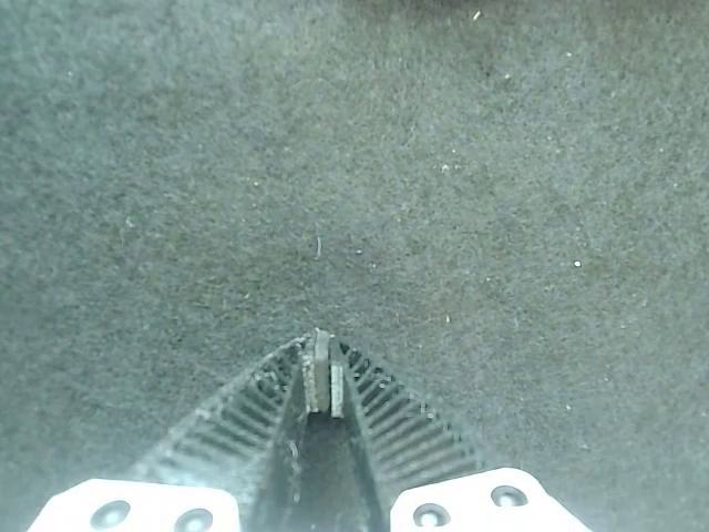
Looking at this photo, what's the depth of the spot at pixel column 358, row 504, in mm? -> Approximately 130 mm
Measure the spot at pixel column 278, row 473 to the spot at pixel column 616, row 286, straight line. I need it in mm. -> Approximately 97 mm
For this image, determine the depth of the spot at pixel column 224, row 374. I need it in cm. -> Approximately 12.7 cm
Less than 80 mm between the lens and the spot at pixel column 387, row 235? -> Nope
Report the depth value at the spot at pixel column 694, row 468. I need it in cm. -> Approximately 13.3 cm
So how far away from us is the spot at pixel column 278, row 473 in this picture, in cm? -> Approximately 9.6 cm
